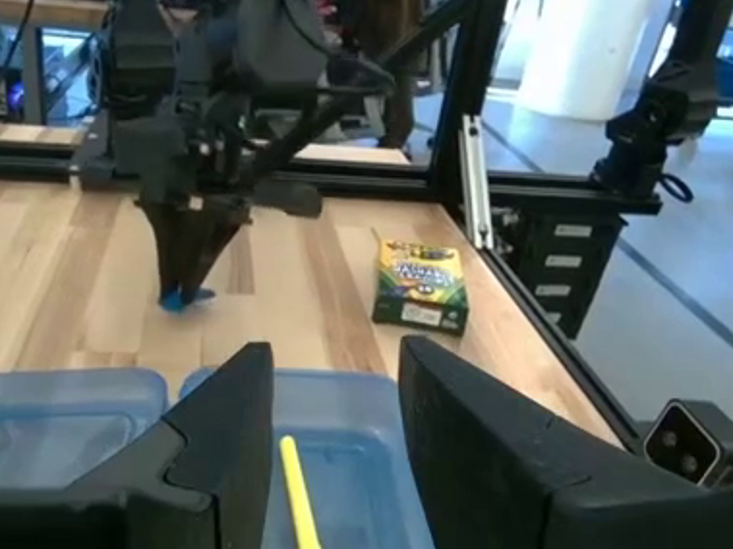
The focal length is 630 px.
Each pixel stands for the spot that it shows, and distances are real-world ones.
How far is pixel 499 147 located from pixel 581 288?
3041 mm

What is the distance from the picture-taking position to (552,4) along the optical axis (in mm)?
4381

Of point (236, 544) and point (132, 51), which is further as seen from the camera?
point (132, 51)

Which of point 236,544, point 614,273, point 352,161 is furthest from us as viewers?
point 614,273

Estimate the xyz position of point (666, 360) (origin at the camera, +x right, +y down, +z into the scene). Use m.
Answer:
(0.983, 0.284, 2.245)

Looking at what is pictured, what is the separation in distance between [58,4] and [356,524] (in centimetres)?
182.0

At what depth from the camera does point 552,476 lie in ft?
0.21

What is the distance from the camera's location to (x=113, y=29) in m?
0.58

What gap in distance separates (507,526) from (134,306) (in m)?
0.45

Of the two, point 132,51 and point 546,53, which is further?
point 546,53

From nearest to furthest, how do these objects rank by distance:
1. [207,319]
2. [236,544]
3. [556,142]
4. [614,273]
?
[236,544], [207,319], [614,273], [556,142]

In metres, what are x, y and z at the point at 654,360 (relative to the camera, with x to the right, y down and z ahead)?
(0.941, 0.283, 2.232)

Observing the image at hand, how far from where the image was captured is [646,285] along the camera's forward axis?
2741 millimetres

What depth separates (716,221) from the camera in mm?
3563

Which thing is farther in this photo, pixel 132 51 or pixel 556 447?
pixel 132 51

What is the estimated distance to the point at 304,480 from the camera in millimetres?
361

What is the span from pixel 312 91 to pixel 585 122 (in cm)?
462.0

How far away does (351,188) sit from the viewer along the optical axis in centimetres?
73.3

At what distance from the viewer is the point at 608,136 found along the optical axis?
82.7 cm

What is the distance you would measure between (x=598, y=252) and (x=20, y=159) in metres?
0.71

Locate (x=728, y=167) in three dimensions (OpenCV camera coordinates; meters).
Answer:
(2.387, -0.723, 4.525)

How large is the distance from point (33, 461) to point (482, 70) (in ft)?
1.88

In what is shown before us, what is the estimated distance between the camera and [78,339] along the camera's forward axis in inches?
16.79
